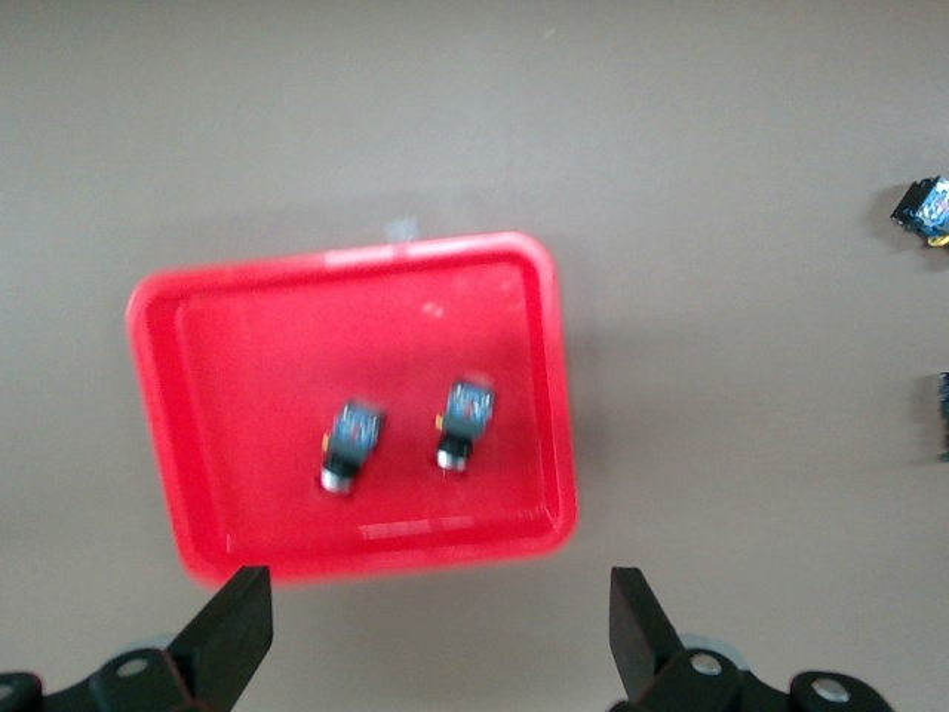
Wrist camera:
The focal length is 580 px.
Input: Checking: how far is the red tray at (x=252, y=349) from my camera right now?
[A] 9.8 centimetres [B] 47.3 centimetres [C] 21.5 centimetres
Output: [B] 47.3 centimetres
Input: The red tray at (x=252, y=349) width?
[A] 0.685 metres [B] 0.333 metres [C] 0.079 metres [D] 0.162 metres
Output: [B] 0.333 metres
